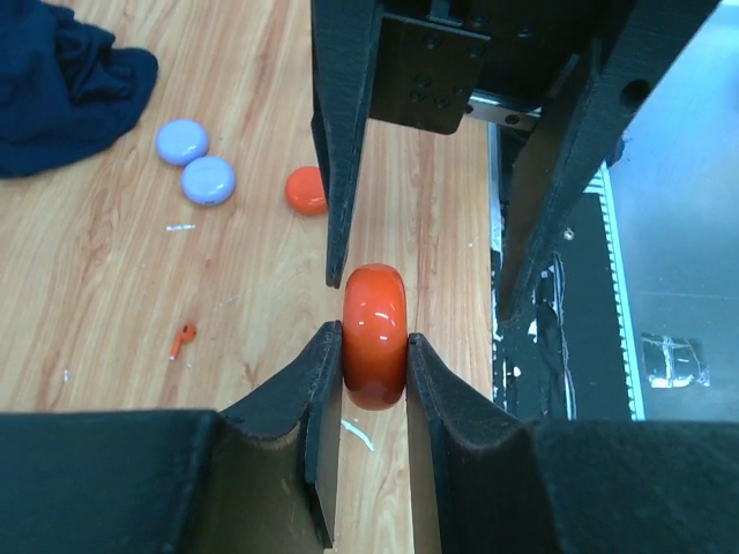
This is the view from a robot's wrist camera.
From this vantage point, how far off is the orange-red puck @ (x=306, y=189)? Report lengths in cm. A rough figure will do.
42 centimeters
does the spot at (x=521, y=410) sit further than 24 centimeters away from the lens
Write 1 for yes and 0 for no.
1
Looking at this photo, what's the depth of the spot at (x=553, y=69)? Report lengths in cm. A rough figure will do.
16 centimeters
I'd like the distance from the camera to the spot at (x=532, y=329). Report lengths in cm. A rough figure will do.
40 centimeters
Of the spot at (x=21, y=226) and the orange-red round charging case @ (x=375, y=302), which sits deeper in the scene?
the spot at (x=21, y=226)
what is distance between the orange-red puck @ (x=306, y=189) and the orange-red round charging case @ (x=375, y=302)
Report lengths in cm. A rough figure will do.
31 centimeters
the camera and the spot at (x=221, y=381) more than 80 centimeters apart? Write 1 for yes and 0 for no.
0
